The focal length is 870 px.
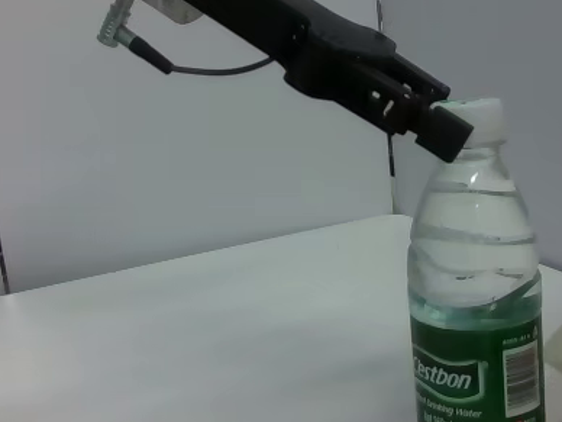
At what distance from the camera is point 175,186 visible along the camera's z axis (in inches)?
34.45

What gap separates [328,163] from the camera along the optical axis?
36.19 inches

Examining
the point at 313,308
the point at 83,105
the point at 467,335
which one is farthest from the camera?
the point at 83,105

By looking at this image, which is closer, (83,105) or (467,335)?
(467,335)

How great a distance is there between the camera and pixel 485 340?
0.37 m

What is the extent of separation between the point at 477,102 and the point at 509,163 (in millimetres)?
391

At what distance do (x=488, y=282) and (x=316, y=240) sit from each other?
52.4 cm

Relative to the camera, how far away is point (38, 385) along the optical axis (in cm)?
60.8

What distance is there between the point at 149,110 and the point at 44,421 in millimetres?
378

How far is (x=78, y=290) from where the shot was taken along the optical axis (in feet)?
2.65

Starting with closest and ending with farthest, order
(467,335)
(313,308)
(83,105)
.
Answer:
(467,335) → (313,308) → (83,105)

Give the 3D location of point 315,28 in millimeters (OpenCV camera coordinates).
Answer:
(15, -78, 374)

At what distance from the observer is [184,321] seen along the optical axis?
0.70 m

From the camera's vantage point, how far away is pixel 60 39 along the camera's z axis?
32.04 inches

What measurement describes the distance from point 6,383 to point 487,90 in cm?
45.1

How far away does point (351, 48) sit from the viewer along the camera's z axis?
373mm

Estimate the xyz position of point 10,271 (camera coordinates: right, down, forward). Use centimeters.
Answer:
(-25.4, 5.7, 84.2)

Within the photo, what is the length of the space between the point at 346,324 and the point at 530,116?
229 mm

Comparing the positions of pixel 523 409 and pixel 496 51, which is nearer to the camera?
pixel 523 409

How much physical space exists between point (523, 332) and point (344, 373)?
0.21m

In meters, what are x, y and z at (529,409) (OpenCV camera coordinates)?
(0.109, 0.087, 0.384)

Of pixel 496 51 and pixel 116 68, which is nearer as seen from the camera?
pixel 496 51

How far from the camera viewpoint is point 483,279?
368 millimetres
